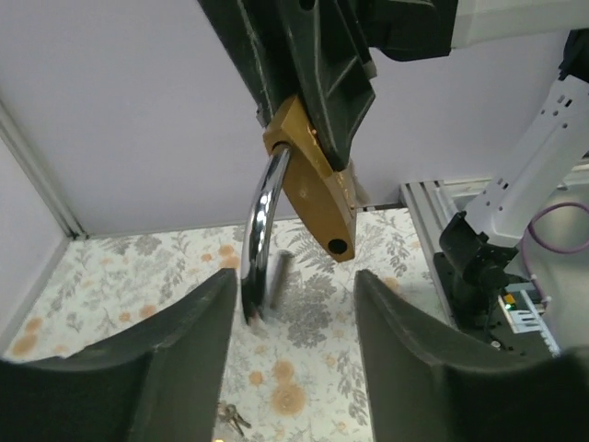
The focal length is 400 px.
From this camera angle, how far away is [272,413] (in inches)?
19.90

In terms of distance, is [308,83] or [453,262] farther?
[453,262]

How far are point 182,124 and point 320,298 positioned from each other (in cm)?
41.1

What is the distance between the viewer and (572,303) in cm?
56.8

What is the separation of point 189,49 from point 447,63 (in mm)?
443

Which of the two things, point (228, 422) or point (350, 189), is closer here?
point (350, 189)

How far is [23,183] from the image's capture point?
30.53 inches

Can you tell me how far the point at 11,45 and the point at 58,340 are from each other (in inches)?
19.32

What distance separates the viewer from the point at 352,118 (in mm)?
212

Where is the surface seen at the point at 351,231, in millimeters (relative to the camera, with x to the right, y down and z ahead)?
(24, 5, 169)

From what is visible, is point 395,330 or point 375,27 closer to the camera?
point 395,330

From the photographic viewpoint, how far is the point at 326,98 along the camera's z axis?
0.600 feet

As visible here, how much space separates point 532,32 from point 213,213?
68.2 cm

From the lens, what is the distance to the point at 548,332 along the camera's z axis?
534 millimetres

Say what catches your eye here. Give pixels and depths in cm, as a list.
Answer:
- shackle (258, 230): 11.8 cm

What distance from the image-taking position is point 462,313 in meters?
0.568

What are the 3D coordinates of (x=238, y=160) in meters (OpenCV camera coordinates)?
(-0.111, -0.120, 0.796)

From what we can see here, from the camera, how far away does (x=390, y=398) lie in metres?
0.087
